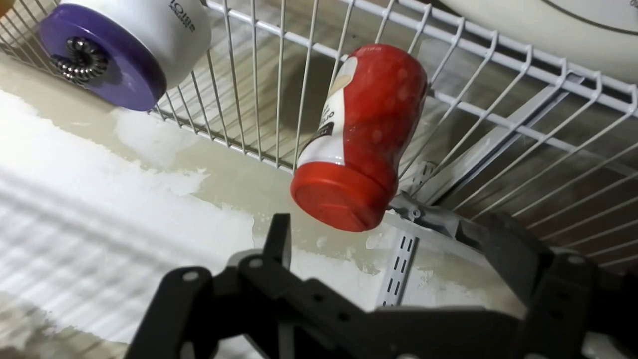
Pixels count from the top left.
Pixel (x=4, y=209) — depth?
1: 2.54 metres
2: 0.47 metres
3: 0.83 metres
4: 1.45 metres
2: 0.47 metres
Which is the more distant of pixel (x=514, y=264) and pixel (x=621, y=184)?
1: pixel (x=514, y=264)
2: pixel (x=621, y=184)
2: pixel (x=621, y=184)
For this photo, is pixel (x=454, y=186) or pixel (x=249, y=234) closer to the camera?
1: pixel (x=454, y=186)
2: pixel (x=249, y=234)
1: pixel (x=454, y=186)
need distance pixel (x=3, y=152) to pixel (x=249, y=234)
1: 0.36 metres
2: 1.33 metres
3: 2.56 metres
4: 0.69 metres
1: 0.36 metres
